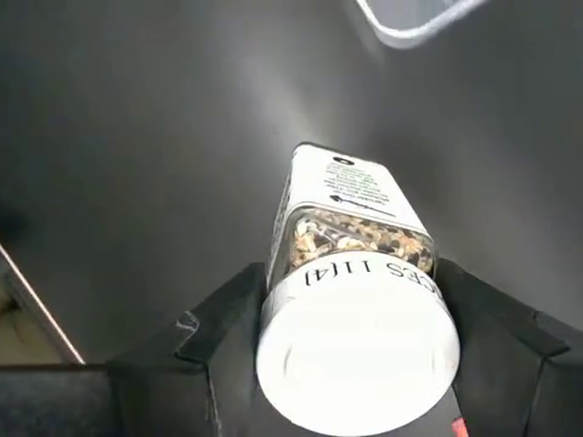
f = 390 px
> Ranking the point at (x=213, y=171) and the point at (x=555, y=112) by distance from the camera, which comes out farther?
point at (x=213, y=171)
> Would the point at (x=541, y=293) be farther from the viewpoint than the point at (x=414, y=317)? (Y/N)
Y
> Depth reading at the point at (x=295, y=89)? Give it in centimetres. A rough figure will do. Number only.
31
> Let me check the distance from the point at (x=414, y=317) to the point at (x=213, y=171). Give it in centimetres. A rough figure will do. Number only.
28
